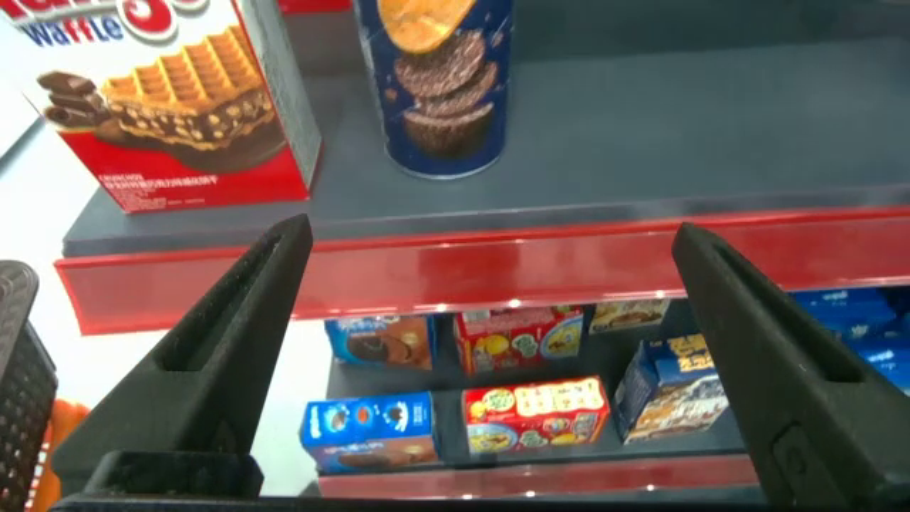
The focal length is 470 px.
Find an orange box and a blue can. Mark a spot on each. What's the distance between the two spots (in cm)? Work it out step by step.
Orange box: pixel (538, 414), depth ≈ 47.5 cm
Blue can: pixel (437, 41), depth ≈ 18.8 cm
Difference in the image plane ≈ 26.2 cm
Depth difference = 47.5 − 18.8 = 28.7 cm
Distance = √(difference in the image plane² + depth difference²) = √(26.2² + 28.7²) = 38.9 cm
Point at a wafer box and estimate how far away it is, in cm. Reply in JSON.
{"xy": [159, 80], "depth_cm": 18.6}
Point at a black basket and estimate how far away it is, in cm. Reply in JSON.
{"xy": [26, 364], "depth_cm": 29.1}
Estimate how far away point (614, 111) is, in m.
0.263
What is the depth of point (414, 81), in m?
0.202
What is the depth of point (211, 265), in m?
0.224
